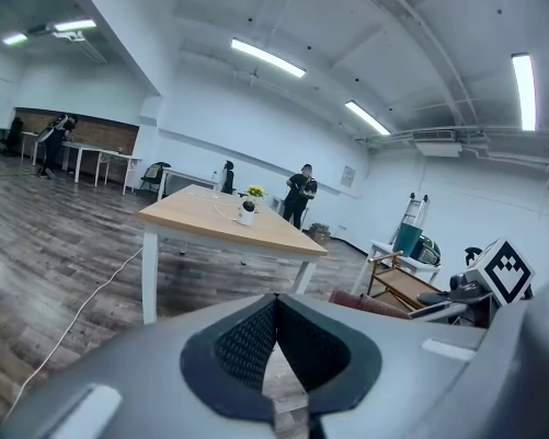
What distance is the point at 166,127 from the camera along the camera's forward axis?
283.4cm

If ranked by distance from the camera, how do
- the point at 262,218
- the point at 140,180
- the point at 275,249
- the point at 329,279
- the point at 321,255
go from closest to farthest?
the point at 275,249 → the point at 321,255 → the point at 262,218 → the point at 329,279 → the point at 140,180

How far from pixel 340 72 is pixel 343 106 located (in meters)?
0.945

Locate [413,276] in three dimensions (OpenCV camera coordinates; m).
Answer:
(1.064, 0.445, 1.019)

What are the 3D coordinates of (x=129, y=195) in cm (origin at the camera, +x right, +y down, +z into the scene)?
(-281.5, -45.4, 261.4)

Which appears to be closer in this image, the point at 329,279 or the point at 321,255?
the point at 321,255

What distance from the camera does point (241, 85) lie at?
3028 mm

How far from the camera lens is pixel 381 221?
3818 mm

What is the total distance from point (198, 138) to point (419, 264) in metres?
4.094

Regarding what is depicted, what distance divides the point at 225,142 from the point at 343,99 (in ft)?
9.000

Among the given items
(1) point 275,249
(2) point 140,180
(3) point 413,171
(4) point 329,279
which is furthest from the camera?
(3) point 413,171

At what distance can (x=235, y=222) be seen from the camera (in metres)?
0.739

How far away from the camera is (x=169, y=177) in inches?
126.33

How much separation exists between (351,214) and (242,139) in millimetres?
3730

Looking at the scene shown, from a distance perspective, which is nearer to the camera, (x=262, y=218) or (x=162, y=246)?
(x=262, y=218)

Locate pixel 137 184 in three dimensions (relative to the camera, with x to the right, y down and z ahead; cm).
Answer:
(-291.2, -73.0, 290.2)

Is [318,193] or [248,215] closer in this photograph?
[248,215]

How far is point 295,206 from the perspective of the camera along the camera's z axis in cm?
338.2

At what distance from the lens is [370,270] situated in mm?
2997

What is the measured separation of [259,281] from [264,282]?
6.1 cm

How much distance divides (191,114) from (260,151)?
5.633ft

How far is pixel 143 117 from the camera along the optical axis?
8.172ft

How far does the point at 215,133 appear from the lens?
3.197 metres
